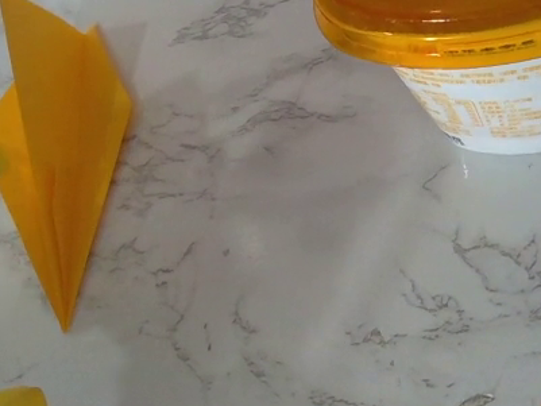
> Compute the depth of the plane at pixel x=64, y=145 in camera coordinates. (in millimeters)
328 mm.
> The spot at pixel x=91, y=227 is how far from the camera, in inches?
12.0 in.
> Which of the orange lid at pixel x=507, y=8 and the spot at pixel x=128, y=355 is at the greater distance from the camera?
The spot at pixel x=128, y=355.
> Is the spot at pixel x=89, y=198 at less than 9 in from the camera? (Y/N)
N.
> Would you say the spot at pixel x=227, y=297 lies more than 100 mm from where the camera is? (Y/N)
Y.
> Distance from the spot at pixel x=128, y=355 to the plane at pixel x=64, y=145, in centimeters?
14.0 cm.
